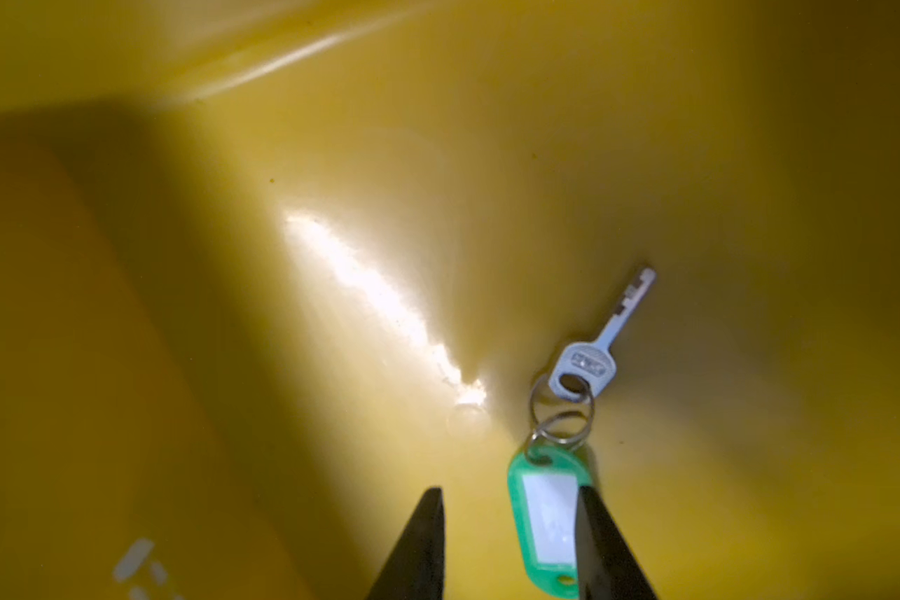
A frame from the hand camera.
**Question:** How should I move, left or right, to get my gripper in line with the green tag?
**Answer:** For the green tag, it's right.

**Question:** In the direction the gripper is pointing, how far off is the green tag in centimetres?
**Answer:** Approximately 2.2 cm.

